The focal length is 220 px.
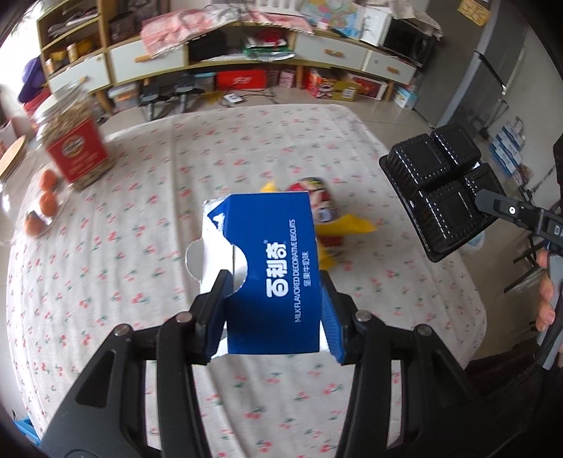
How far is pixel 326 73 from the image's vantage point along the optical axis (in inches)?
41.08

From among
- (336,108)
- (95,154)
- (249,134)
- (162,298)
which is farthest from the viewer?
(336,108)

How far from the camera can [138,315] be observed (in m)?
0.173

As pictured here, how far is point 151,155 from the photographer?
280 millimetres

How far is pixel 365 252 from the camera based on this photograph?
9.76 inches

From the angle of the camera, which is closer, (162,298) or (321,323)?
(321,323)

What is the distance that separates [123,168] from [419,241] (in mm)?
454

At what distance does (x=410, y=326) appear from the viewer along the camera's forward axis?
20.1 cm

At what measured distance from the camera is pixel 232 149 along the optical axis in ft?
1.010

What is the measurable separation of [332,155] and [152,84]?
1.010 m

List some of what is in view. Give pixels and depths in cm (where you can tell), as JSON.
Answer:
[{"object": "blue biscuit box", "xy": [271, 268], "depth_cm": 10.9}, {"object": "red label", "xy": [76, 148]}, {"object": "white cherry-print cloth", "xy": [141, 218], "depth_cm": 22.8}]

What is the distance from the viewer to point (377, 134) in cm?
98.9

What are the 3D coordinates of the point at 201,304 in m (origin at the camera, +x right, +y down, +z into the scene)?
(-0.030, 0.035, 0.084)

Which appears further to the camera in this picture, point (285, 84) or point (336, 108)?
point (285, 84)

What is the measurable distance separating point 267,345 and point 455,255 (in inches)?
14.30

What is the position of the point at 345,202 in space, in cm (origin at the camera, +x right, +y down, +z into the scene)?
(10.0, -2.7, 28.5)

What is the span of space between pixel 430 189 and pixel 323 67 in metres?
1.287

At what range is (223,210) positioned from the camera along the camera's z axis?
12.3 centimetres
